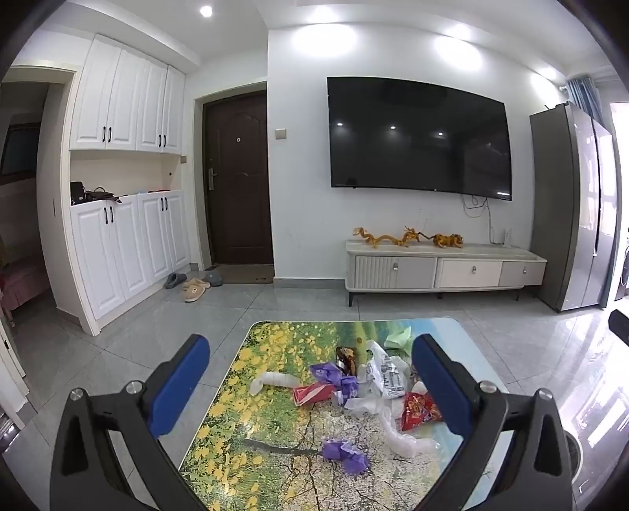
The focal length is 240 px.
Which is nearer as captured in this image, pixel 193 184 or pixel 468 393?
pixel 468 393

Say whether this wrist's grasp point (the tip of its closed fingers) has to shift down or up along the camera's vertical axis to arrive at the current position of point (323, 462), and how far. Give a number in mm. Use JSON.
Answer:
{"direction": "down", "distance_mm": 250}

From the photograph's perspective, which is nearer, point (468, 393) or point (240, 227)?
point (468, 393)

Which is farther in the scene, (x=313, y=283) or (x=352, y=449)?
(x=313, y=283)

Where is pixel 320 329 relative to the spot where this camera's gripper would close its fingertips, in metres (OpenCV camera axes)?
(0.024, 0.133, 0.484)

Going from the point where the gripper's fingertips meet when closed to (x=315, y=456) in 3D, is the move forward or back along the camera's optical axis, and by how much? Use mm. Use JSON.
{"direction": "forward", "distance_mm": 142}

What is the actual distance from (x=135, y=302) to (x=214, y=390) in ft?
4.406

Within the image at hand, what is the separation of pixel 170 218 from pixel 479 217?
9.564ft

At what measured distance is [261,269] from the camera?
2.515 meters

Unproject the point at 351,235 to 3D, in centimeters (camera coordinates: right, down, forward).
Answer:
(31.2, -23.0, 183.8)

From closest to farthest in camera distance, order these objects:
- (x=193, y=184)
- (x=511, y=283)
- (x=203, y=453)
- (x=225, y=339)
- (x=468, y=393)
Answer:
(x=468, y=393)
(x=203, y=453)
(x=225, y=339)
(x=511, y=283)
(x=193, y=184)

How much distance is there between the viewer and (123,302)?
5.020 ft

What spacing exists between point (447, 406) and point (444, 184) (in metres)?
1.904

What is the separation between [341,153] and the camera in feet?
5.249

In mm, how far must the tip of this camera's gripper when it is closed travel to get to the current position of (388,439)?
311

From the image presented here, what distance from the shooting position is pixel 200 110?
7.067ft

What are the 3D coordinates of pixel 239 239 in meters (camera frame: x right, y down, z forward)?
(-0.809, -0.284, 2.641)

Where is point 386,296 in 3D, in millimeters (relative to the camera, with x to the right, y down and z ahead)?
(593, 246, 1835)

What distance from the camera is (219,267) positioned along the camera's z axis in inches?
103.75

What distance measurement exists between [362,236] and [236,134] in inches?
70.85

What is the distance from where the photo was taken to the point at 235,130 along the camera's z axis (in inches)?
90.13

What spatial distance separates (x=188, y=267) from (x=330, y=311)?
180.3 cm

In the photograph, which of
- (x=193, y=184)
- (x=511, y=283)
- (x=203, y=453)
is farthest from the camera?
(x=193, y=184)

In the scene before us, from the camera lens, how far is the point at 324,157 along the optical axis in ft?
5.564

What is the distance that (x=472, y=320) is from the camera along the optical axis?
1375 mm

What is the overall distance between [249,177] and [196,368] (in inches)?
102.78

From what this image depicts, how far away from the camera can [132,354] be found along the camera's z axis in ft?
3.600
